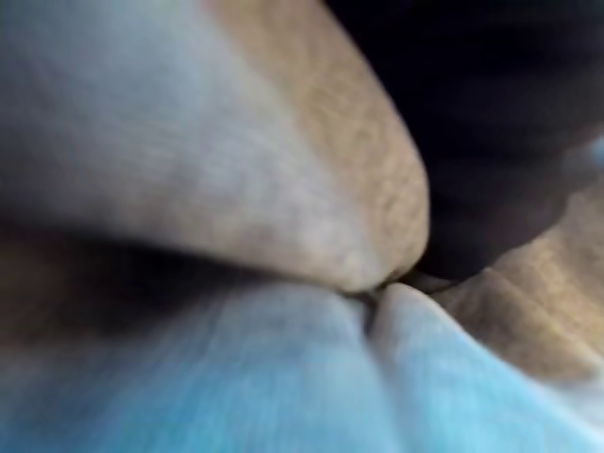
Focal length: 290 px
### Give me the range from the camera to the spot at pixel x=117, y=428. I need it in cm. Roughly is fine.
3

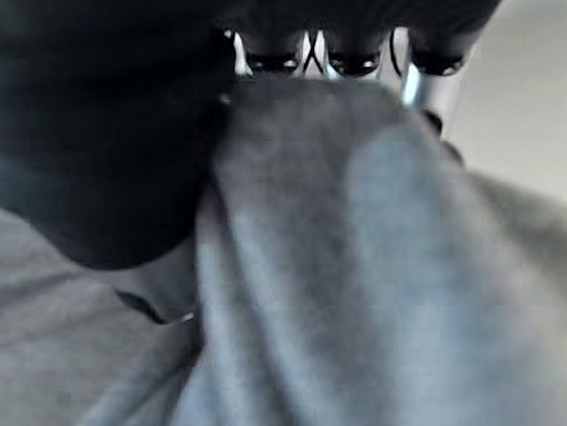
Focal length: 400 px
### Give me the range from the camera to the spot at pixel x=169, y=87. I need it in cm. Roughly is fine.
7

